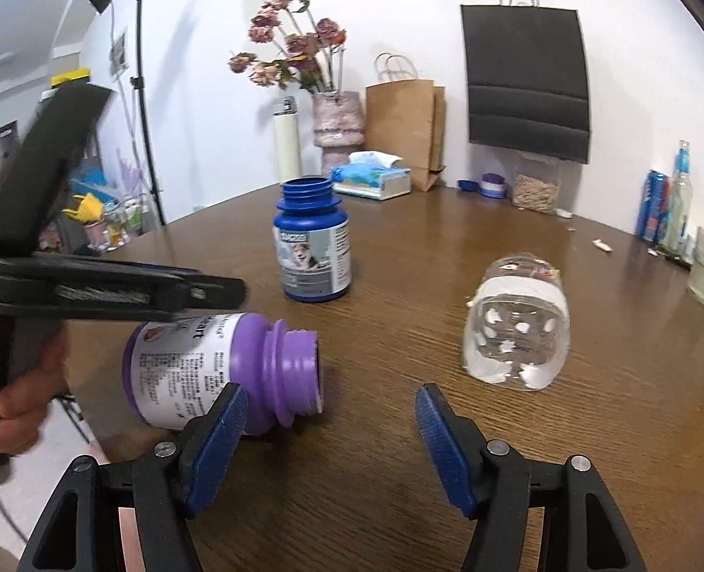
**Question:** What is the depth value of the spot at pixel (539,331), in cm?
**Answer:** 15.0

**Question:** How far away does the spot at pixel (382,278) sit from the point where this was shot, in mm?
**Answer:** 299

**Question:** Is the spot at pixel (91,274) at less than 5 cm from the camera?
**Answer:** no

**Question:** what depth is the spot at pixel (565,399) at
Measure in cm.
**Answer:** 15.6

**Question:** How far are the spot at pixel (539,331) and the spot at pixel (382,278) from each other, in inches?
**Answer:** 6.7

